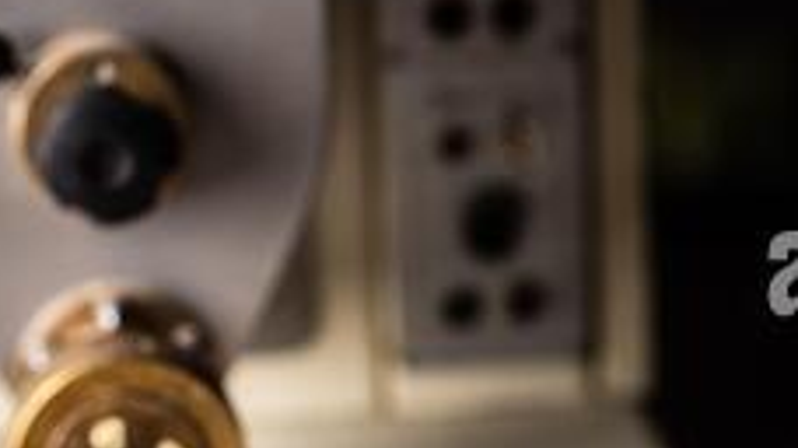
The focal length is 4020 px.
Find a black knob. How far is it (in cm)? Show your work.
Pixel: (106, 152)
Edge pixels: (36, 152), (180, 152)
Size in pixels = 180 - 36 = 144 px
Actual size: about 5.9 cm
Distance = focal length * actual size / size in pixels = 4020 * 5.9 / 144 = 164.7 cm
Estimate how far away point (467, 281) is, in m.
1.95
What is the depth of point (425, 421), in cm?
198.8
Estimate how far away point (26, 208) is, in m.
1.70
